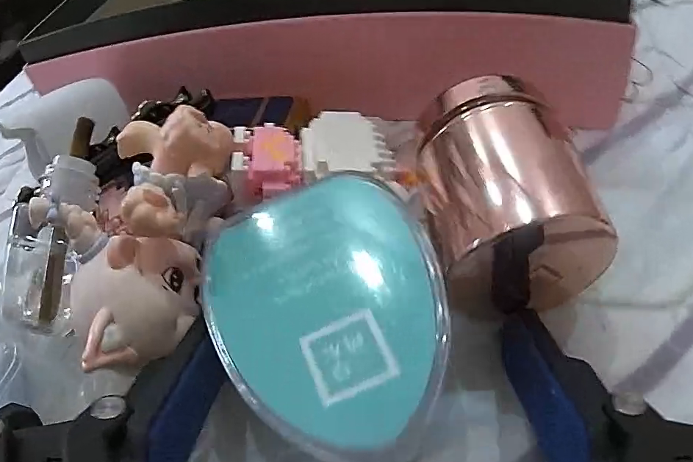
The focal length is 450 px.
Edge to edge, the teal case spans 4.8 cm.
